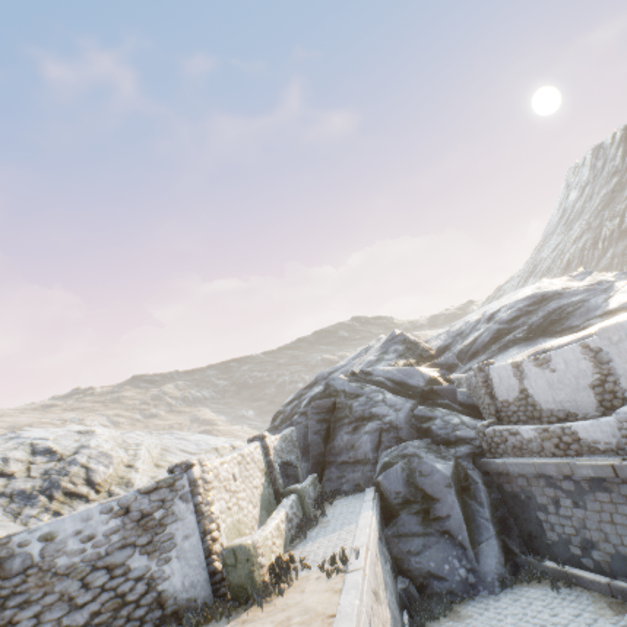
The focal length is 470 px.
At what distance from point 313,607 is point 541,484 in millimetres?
8514

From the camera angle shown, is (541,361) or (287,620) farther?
(541,361)

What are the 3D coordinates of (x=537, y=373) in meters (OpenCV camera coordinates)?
(7.33, 1.98, 14.60)

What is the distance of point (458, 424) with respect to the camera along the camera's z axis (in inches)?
705

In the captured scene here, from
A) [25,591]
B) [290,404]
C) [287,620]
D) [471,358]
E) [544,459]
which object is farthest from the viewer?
[290,404]

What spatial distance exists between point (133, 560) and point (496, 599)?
10.1 m

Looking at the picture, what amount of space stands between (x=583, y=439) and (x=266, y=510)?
9.89 meters

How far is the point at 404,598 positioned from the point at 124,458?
1229 centimetres

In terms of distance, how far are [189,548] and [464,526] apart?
8.88 metres

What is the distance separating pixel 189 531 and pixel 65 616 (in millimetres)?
2502

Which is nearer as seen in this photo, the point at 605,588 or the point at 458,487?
the point at 605,588

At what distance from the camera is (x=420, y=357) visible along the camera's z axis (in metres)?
28.5

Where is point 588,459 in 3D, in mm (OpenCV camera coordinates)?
(7320, 3899, 11831)

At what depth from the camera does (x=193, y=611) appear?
34.3ft

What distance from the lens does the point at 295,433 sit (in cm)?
2289

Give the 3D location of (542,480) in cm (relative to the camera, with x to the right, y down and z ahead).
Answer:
(705, 511, 1378)

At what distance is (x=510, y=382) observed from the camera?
15.9 metres

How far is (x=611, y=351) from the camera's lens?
464 inches

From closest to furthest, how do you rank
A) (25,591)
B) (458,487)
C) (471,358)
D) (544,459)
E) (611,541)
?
(25,591), (611,541), (544,459), (458,487), (471,358)

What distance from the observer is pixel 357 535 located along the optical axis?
12.1m

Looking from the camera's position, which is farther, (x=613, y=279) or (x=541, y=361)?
(x=613, y=279)

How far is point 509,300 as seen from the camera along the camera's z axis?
30257 millimetres

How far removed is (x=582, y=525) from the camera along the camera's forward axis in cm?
1242
